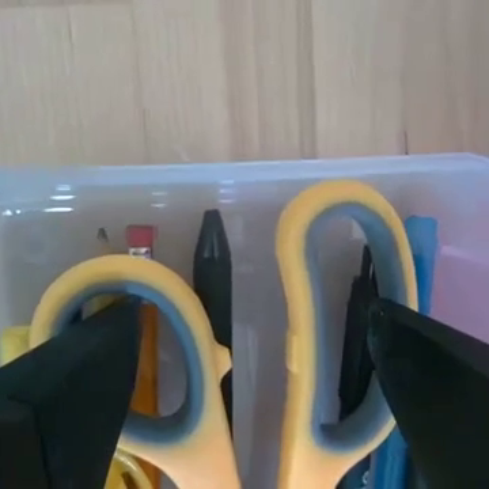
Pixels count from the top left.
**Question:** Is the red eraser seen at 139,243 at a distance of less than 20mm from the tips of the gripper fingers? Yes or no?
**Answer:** No.

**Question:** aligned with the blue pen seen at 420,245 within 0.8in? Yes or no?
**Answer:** No.

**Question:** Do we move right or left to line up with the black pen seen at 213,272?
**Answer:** Left, judging by the image.

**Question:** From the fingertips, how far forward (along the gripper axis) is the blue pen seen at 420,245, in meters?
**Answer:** 0.011m more.

